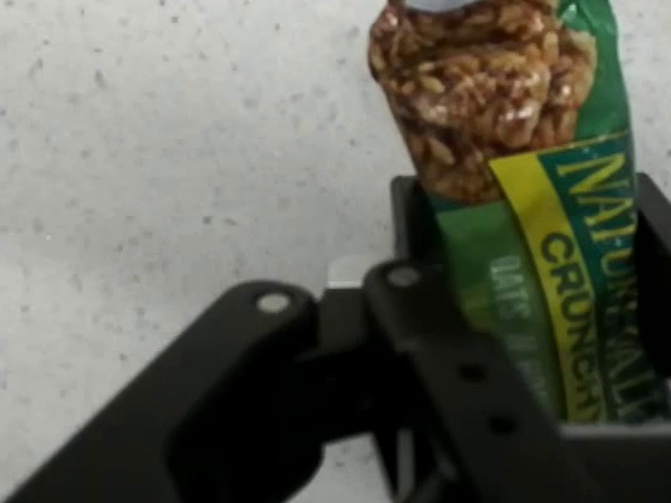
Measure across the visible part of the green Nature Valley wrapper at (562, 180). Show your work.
Actual size ≈ 3.4 cm
Endpoints: (432, 201), (633, 170)
Size in pixels = √((633 − 432)² + (201 − 170)²) = 203 px
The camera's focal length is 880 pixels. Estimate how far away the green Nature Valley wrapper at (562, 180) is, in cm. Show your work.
Distance from the camera = focal length × actual size / size in pixels = 880 × 3.4 / 203 = 14.7 cm
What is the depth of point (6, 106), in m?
0.217
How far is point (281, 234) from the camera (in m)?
0.225
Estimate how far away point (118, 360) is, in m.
0.235
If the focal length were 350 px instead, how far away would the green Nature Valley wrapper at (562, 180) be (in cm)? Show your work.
Distance from the camera = focal length × actual size / size in pixels = 350 × 3.4 / 203 = 5.9 cm
